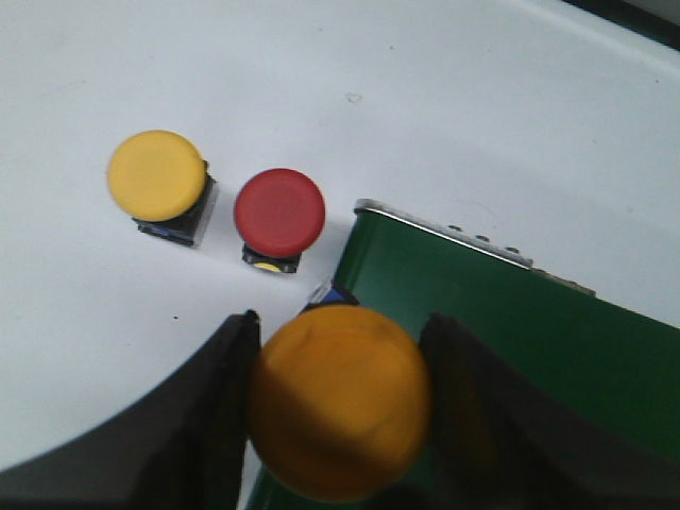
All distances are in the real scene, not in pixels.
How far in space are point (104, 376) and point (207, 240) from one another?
8.5 centimetres

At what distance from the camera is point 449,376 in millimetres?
105

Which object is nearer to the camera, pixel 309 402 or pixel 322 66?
pixel 309 402

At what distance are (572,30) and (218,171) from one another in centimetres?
24.1

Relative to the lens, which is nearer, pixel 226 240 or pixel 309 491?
pixel 309 491

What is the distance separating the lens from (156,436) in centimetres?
7.1

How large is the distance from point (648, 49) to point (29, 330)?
40.2cm

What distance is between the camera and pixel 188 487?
0.075 metres

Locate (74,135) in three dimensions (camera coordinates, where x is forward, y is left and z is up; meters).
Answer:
(0.286, 0.145, 0.052)

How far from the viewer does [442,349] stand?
11.2cm

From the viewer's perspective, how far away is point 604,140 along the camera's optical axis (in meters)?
0.325

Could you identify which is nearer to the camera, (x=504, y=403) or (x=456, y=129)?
(x=504, y=403)

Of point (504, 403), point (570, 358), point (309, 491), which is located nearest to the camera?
point (504, 403)

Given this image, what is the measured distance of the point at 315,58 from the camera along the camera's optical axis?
1.020 feet

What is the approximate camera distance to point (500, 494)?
0.081 metres

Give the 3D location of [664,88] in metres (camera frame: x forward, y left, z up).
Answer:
(0.337, -0.208, 0.091)

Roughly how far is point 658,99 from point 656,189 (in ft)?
0.198

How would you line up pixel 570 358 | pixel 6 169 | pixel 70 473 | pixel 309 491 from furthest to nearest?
pixel 6 169, pixel 570 358, pixel 309 491, pixel 70 473

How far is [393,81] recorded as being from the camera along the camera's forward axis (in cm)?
31.5

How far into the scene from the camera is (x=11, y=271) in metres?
0.270

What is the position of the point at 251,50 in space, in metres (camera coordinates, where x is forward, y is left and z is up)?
(0.307, 0.053, 0.106)

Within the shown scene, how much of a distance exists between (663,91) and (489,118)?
0.392 feet

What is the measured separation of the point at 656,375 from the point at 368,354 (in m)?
0.183
